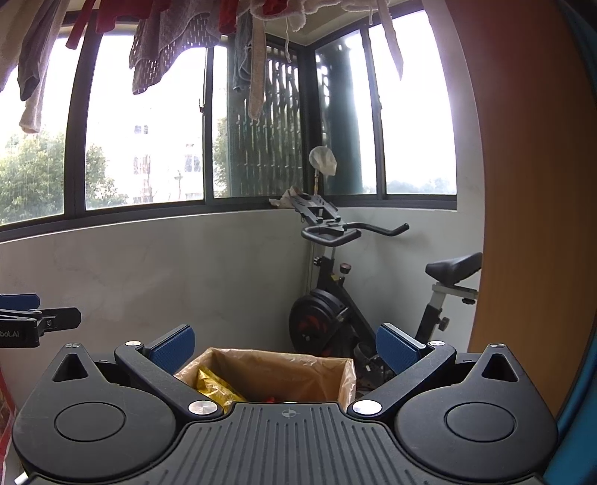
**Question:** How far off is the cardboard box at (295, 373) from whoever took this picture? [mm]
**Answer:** 516 millimeters.

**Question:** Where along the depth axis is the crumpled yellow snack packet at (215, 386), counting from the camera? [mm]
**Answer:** 454 millimeters.

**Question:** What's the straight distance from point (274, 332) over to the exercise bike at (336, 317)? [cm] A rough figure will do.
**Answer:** 51 centimeters.

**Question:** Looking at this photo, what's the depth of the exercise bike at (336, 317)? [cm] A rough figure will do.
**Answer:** 130 centimeters.

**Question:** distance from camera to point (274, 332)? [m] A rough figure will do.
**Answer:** 1.66 meters.

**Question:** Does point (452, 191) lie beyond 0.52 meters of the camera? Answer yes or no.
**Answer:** Yes.

